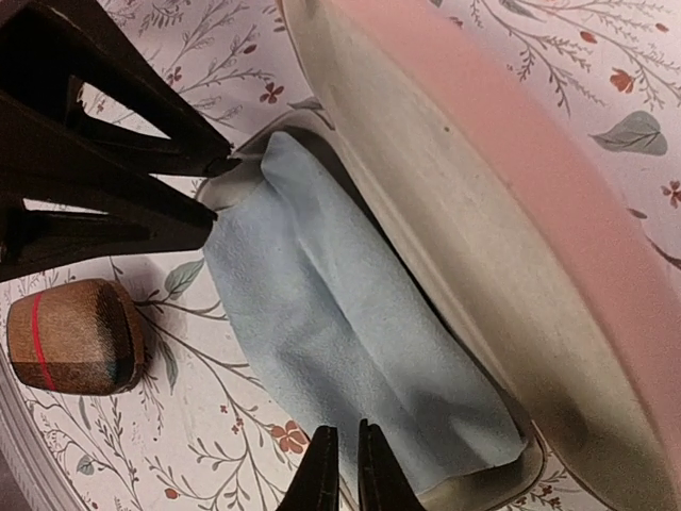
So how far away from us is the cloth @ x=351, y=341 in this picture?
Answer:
approx. 117 mm
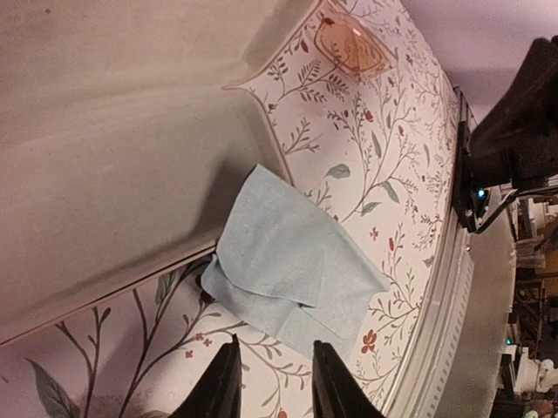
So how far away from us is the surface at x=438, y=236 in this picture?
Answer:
approx. 289 mm
